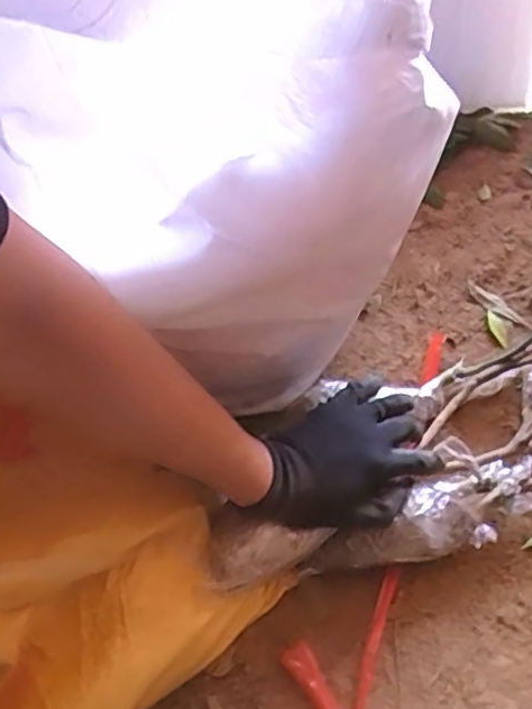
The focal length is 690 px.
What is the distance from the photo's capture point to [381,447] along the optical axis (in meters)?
0.547

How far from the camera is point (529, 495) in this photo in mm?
578

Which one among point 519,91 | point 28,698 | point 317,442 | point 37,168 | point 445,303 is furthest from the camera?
point 519,91

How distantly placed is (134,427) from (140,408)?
1.6 centimetres

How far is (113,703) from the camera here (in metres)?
0.464

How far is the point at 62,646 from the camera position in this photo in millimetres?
482

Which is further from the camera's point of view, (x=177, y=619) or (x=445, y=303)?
(x=445, y=303)

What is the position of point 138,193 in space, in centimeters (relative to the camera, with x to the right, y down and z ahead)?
(-6.1, -7.8, 35.3)

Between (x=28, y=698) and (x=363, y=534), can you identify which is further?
(x=363, y=534)

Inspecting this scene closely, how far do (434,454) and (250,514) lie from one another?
164 mm

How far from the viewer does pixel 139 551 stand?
0.499m

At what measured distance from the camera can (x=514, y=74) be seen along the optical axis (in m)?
0.768

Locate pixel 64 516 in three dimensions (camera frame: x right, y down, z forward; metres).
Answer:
(-0.136, 0.112, 0.479)

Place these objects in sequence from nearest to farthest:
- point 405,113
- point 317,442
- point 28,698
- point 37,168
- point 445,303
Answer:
point 37,168, point 405,113, point 28,698, point 317,442, point 445,303

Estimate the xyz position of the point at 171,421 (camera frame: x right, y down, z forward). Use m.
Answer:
(-0.056, 0.041, 0.419)

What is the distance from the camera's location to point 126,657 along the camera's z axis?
0.473 meters

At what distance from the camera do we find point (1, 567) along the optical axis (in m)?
0.431

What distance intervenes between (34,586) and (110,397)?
151 mm

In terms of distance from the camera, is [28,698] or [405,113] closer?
[405,113]

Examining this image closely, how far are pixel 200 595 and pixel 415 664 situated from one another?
19.3 cm

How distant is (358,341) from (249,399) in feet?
0.434

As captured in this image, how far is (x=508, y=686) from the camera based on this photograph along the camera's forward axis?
1.741 ft

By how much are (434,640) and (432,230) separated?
0.419 meters
